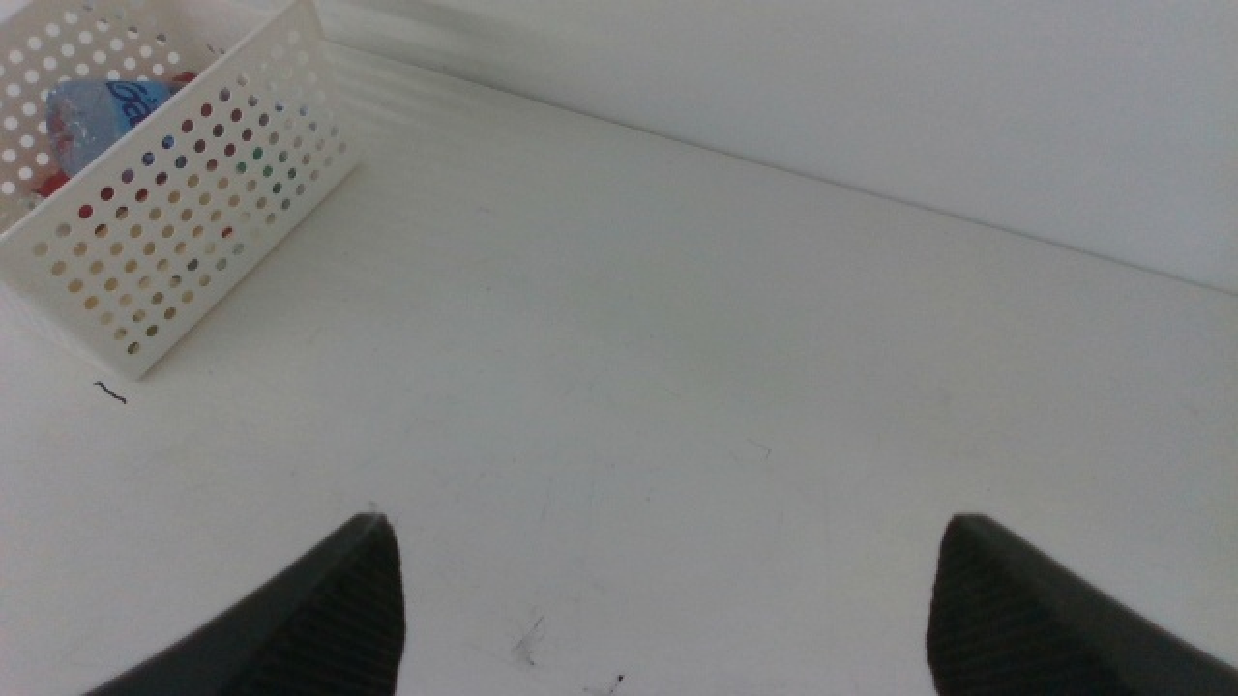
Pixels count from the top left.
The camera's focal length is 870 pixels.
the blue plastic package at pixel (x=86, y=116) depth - 57.1 cm
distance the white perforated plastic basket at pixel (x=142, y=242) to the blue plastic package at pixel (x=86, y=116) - 11.6 cm
